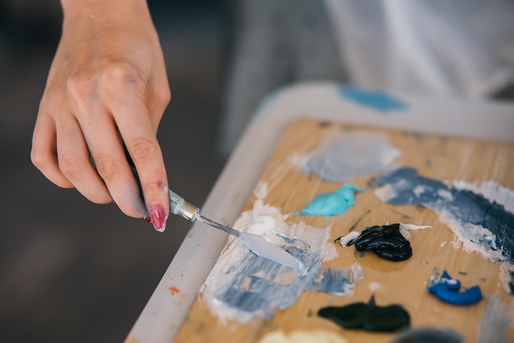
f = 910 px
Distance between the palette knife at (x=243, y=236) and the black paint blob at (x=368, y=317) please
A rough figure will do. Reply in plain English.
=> It's about 10 centimeters.
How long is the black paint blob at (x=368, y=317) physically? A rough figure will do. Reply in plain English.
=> 5 centimeters, roughly.
